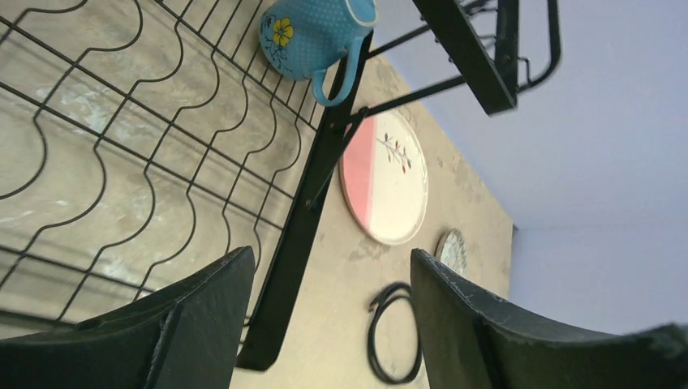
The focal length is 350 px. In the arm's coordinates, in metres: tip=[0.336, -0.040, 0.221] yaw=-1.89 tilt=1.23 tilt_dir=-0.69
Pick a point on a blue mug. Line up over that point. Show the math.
Blue mug: at (314, 30)
Going straight down, the gripper lands at: (161, 265)
Offset right in the image ≈ 0.076 m
Offset up in the image ≈ 0.217 m
Image right, in the arm's axes = (cos(yaw), sin(yaw)) = (cos(-1.89), sin(-1.89)) = (-0.314, -0.949)
Image up, in the arm's axes = (-sin(yaw), cos(yaw)) = (0.949, -0.314)
Move = offset right × image right + offset up × image up = 0.076 × (-0.314, -0.949) + 0.217 × (0.949, -0.314) = (0.182, -0.140) m
New position = tip + move = (0.336, -0.040) + (0.182, -0.140) = (0.518, -0.180) m
Distance to move = √(0.182² + (-0.140)²) = 0.230 m
Lined up before moving (within 0.02 m)? 0.230 ≥ 0.02, so no
